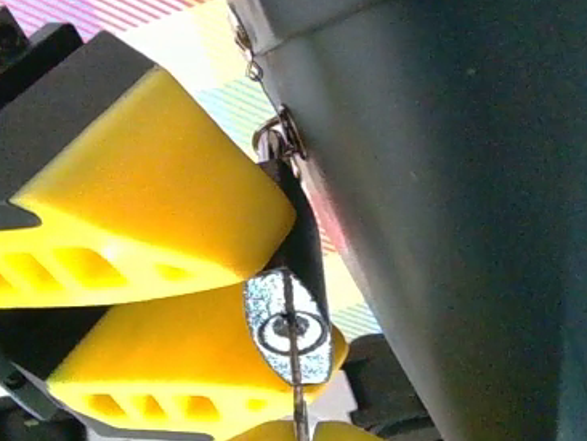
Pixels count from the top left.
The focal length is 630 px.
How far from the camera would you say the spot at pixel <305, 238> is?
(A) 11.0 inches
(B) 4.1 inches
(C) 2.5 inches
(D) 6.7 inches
B
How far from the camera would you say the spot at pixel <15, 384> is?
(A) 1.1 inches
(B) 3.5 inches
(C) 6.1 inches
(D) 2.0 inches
C
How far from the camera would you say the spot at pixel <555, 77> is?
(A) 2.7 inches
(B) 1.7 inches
A
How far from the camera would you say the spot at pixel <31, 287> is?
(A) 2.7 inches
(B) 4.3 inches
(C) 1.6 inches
B
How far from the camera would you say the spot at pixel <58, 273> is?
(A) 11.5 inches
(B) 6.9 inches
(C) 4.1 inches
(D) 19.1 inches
C
